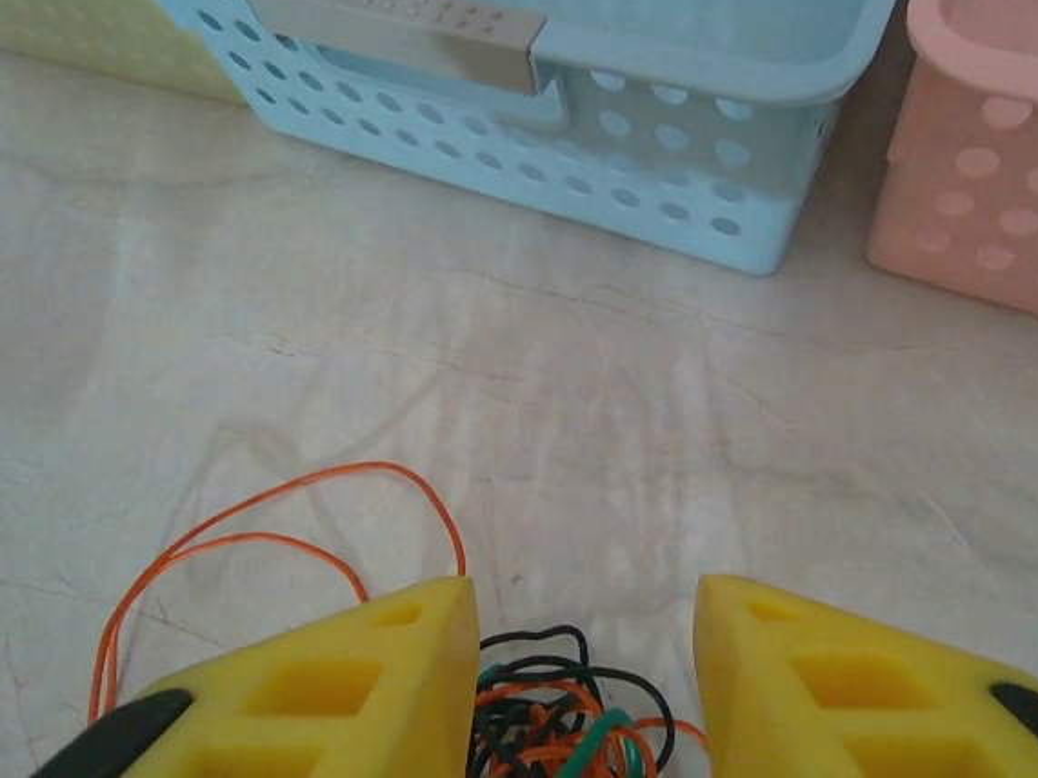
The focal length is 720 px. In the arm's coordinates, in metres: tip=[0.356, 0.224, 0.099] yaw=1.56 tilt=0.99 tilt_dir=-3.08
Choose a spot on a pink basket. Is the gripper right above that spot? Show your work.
Pink basket: pixel (1024, 188)
Going straight down, the gripper lands at: (623, 677)
Error right in the picture ≈ 0.092 m
Error up in the picture ≈ 0.088 m
Picture right, in the arm's axes = (cos(yaw), sin(yaw)) = (cos(1.56), sin(1.56)) = (0.011, 1.000)
Picture up, in the arm's axes = (-sin(yaw), cos(yaw)) = (-1.000, 0.011)
Move = error right · picture right + error up · picture up = 0.092 · (0.011, 1.000) + 0.088 · (-1.000, 0.011) = (-0.087, 0.093) m
Goal = tip + move = (0.356, 0.224) + (-0.087, 0.093) = (0.269, 0.317) m
Length of the move = √((-0.087)² + 0.093²) = 0.127 m
Lined up (within 0.02 m)? 0.127 ≥ 0.02, so no
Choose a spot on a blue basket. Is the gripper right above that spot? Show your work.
Blue basket: pixel (631, 69)
Going straight down, the gripper lands at: (623, 677)
Error right in the picture ≈ 0.011 m
Error up in the picture ≈ 0.102 m
Picture right, in the arm's axes = (cos(yaw), sin(yaw)) = (cos(1.56), sin(1.56)) = (0.011, 1.000)
Picture up, in the arm's axes = (-sin(yaw), cos(yaw)) = (-1.000, 0.011)
Move = error right · picture right + error up · picture up = 0.011 · (0.011, 1.000) + 0.102 · (-1.000, 0.011) = (-0.102, 0.012) m
Goal = tip + move = (0.356, 0.224) + (-0.102, 0.012) = (0.254, 0.236) m
Length of the move = √((-0.102)² + 0.012²) = 0.103 m
Lined up (within 0.02 m)? 0.103 ≥ 0.02, so no
